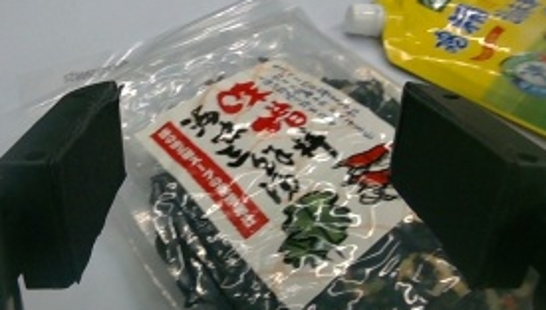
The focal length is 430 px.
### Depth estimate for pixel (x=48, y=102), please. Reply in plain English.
24.7 centimetres, roughly.

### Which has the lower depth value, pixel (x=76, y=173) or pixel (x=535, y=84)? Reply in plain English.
Pixel (x=76, y=173) sits closer.

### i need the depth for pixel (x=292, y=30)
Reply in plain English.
Maybe 30.0 centimetres.

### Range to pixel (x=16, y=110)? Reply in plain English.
It's 24.2 centimetres away.

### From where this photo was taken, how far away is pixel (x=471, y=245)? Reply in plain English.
It's about 8.8 centimetres away.

